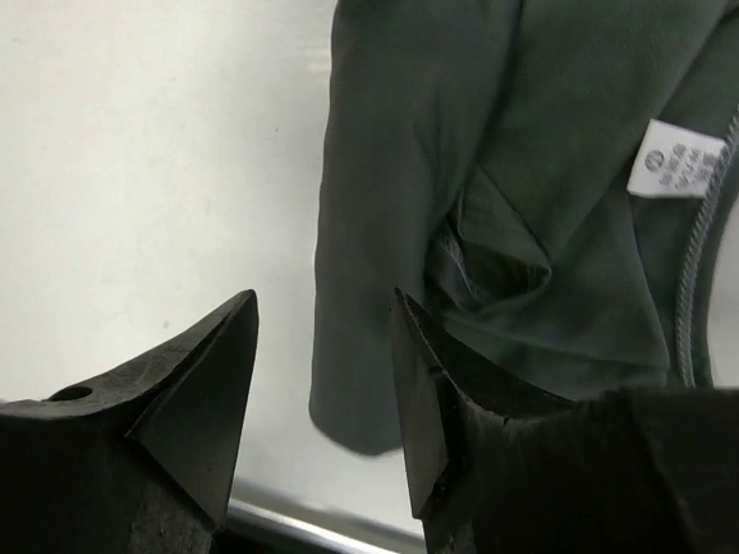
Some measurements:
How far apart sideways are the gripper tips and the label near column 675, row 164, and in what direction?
128 millimetres to the right
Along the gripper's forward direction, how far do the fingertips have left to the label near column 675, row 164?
59 millimetres
